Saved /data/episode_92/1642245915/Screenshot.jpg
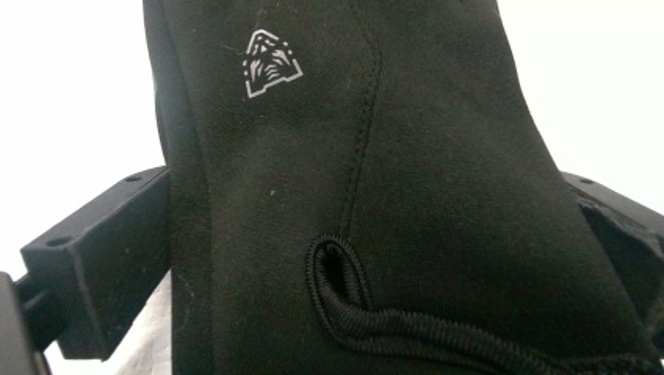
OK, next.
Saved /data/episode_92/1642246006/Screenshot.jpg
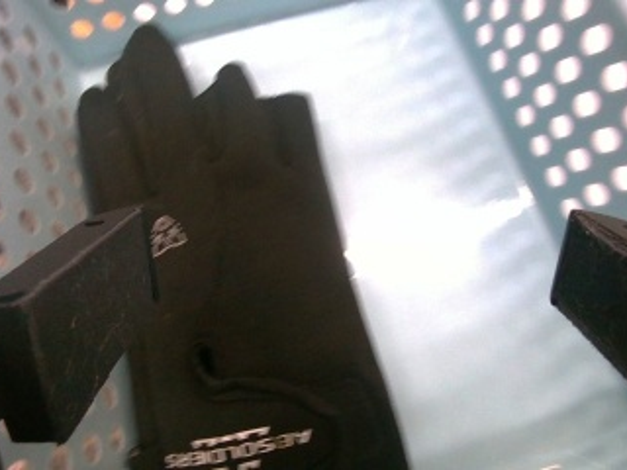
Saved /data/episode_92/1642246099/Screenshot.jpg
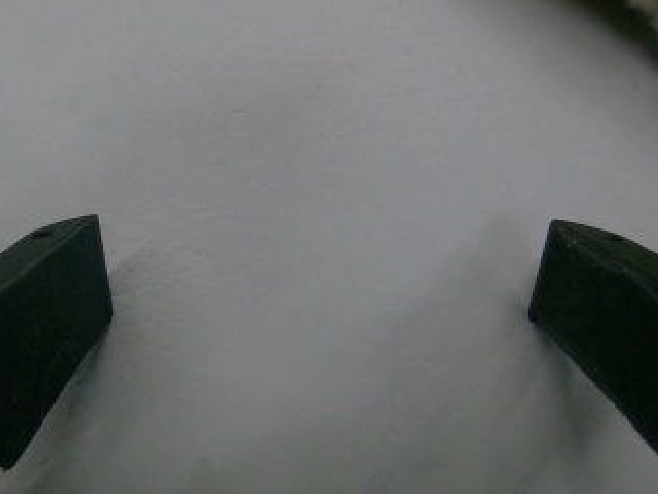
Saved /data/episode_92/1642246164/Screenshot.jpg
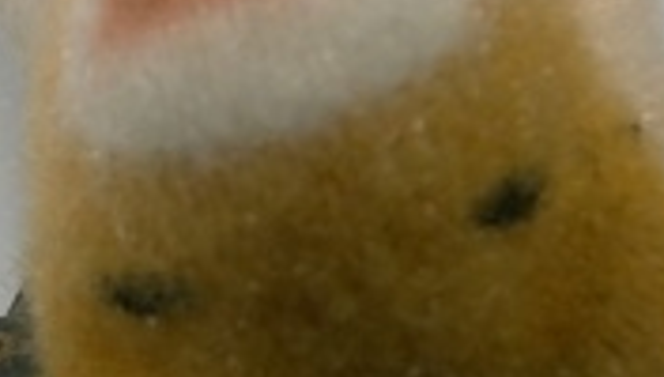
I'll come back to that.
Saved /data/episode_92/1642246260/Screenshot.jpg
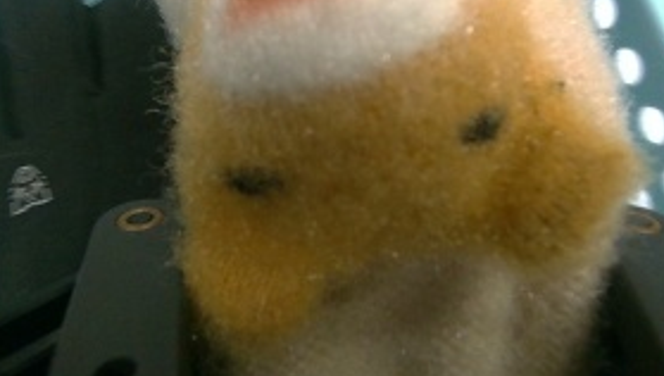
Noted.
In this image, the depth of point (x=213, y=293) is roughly 6.8 cm.
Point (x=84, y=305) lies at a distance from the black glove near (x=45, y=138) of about 10.5 cm.
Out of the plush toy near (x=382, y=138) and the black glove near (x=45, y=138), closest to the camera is the plush toy.
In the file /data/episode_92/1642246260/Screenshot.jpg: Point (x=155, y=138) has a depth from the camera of 15.1 cm.
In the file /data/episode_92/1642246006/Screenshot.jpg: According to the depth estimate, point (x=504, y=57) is 18.2 cm from the camera.
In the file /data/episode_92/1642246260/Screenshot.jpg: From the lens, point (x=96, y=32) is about 16.3 cm away.
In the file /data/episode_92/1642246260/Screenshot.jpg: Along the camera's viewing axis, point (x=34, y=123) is 15.3 cm out.
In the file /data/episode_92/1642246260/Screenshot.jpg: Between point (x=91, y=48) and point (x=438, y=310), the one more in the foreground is point (x=438, y=310).
